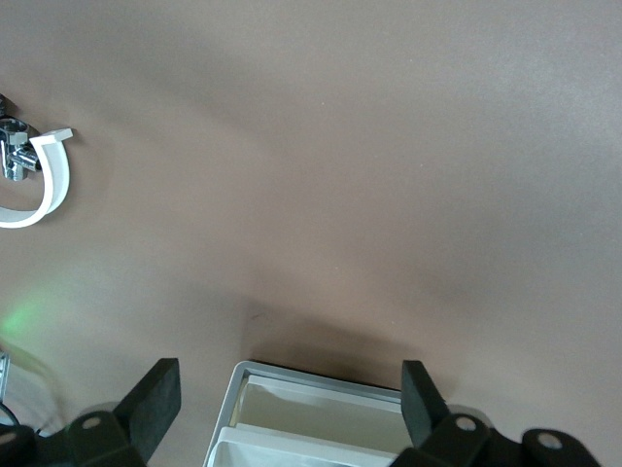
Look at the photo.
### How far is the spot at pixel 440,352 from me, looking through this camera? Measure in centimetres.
44.6 centimetres

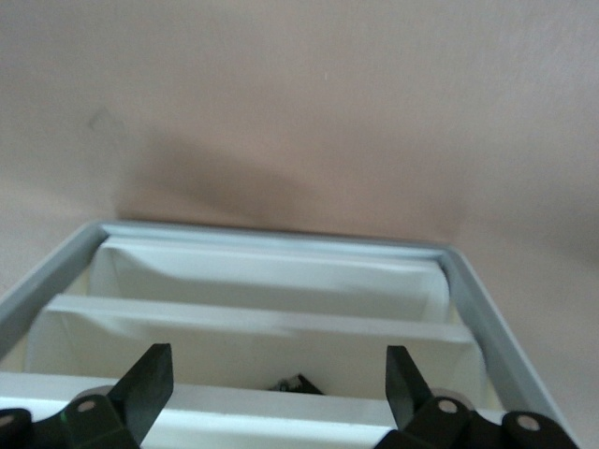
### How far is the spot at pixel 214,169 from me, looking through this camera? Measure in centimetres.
25.9 centimetres

